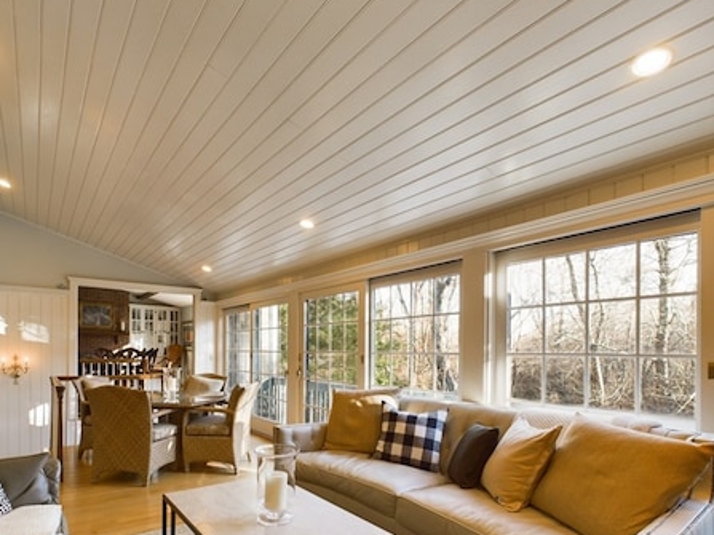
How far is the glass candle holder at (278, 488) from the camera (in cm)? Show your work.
Endpoints: (275, 444), (275, 523)
True span ≈ 33.4 cm
Span in pixels = 523 - 444 = 79 px
Focal length ≈ 420 px
Depth = focal length * true span / span in pixels = 420 * 33.4 / 79 = 177.6 cm
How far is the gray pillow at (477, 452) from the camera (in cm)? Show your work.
Endpoints: (486, 425), (460, 487)
True span ≈ 36.5 cm
Span in pixels = sqrt((486 - 460)^2 + (487 - 425)^2) = 67 px
Depth = focal length * true span / span in pixels = 420 * 36.5 / 67 = 228.8 cm
